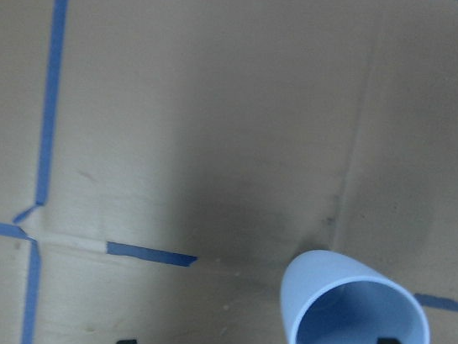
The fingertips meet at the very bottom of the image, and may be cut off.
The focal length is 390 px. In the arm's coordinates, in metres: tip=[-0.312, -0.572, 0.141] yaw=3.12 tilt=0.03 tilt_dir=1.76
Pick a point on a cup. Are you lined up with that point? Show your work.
Cup: pixel (339, 305)
Where the gripper would land: (243, 246)
Gap right in the picture ~ 0.078 m
Gap up in the picture ~ -0.049 m
Picture right, in the arm's axes = (cos(yaw), sin(yaw)) = (cos(3.12), sin(3.12)) = (-1.000, 0.022)
Picture up, in the arm's axes = (-sin(yaw), cos(yaw)) = (-0.022, -1.000)
Move = gap right * picture right + gap up * picture up = 0.078 * (-1.000, 0.022) + (-0.049) * (-0.022, -1.000) = (-0.077, 0.051) m
Target = tip + move = (-0.312, -0.572) + (-0.077, 0.051) = (-0.389, -0.521) m
Distance to move = sqrt((-0.077)**2 + 0.051**2) = 0.092 m
Lined up (within 0.02 m)? 0.092 >= 0.02, so no
